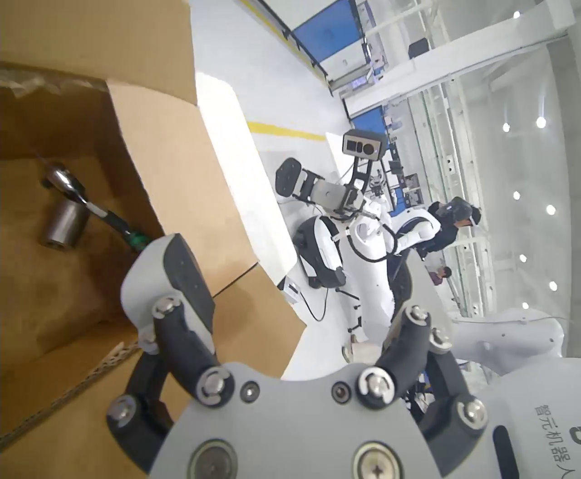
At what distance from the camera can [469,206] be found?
1.552 metres

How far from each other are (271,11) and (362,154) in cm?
365.3

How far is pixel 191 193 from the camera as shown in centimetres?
24.1

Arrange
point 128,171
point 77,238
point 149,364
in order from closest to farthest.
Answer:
1. point 149,364
2. point 77,238
3. point 128,171

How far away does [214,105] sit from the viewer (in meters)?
0.549

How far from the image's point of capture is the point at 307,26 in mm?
3130

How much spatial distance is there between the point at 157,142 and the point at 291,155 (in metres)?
2.422

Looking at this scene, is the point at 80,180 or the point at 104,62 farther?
the point at 80,180

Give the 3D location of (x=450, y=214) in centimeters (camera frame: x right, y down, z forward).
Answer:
(118.9, -19.6, 163.3)

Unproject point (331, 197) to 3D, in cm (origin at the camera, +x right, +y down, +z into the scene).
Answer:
(5.7, -6.7, 34.2)

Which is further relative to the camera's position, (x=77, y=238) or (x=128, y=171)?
(x=128, y=171)

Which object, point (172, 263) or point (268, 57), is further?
point (268, 57)

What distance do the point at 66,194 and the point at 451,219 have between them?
204.3 cm

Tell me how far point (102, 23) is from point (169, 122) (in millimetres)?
96

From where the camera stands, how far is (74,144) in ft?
0.833

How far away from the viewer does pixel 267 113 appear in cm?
220.2

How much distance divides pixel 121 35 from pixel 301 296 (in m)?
1.971

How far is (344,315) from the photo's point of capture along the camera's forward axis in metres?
2.759

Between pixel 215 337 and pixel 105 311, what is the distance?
176 millimetres

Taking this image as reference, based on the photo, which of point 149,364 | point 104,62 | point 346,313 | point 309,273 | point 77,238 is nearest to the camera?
point 149,364

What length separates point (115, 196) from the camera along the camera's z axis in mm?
311

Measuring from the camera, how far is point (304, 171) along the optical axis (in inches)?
13.60

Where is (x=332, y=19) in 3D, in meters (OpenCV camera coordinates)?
(0.554, -3.387, 3.120)
